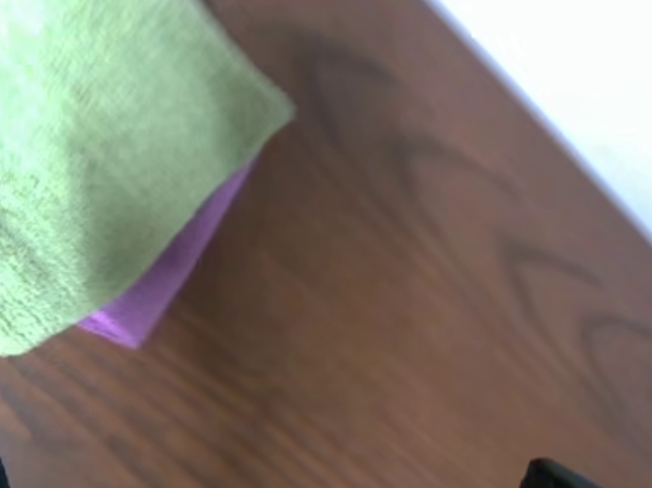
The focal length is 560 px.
Is the gap between the fingertips and the purple cloth at (123, 322) smaller than 21 cm?
yes
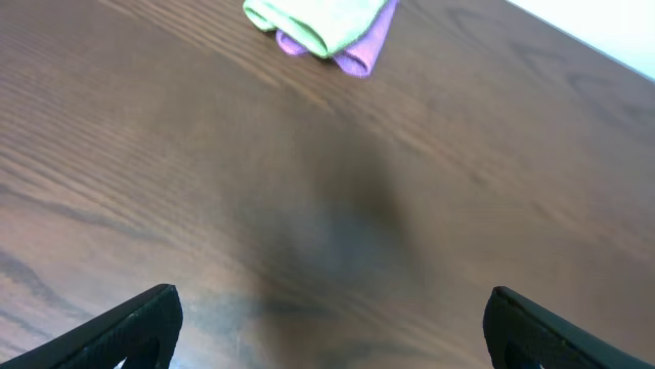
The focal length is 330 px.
Is the gap between the fingertips and the purple cloth at (355, 59) smaller than 50 cm?
yes
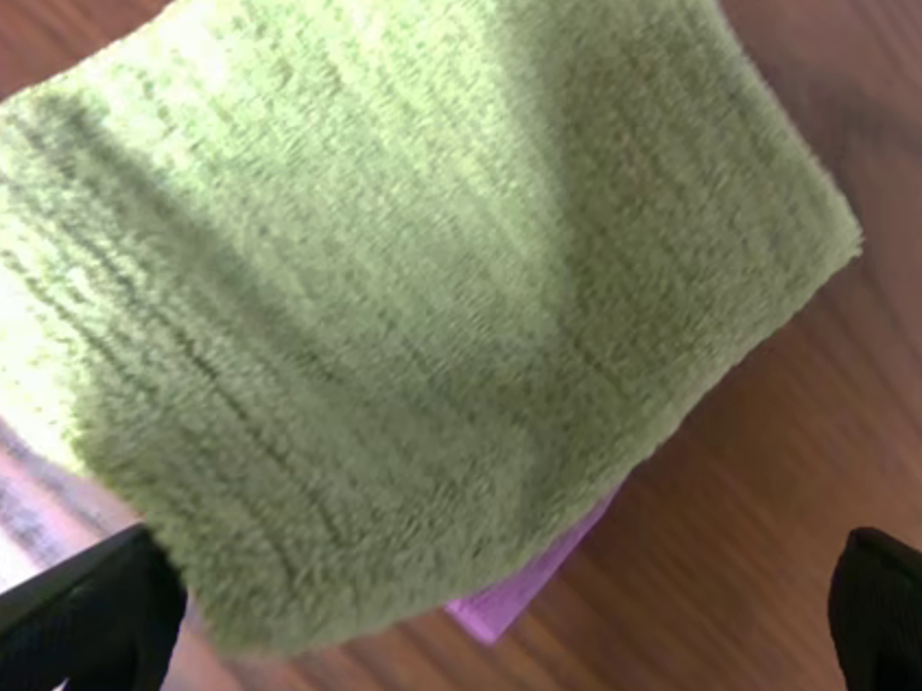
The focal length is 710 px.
Is the gap between the fingertips and the purple cloth at (488, 613) smaller than 19 cm?
yes
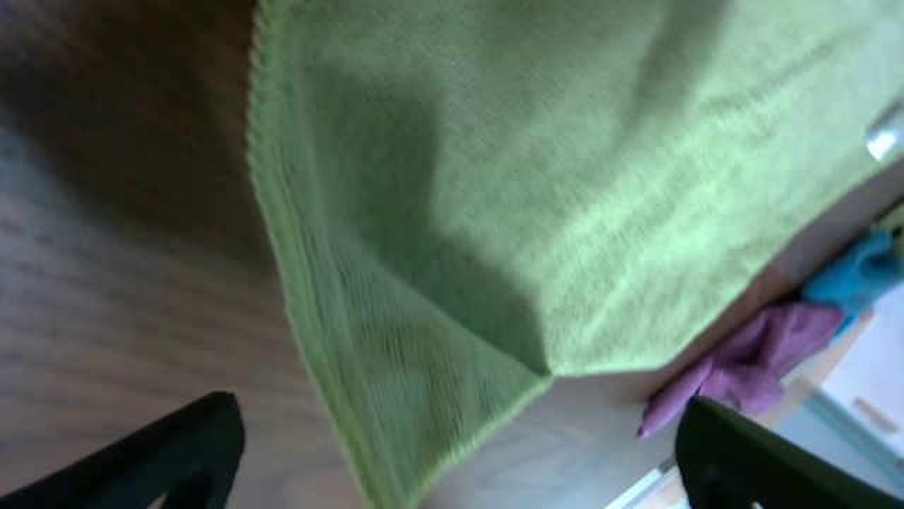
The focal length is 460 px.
Is the gap between the fingertips and the purple cloth at (736, 375) smaller than 80 cm?
yes
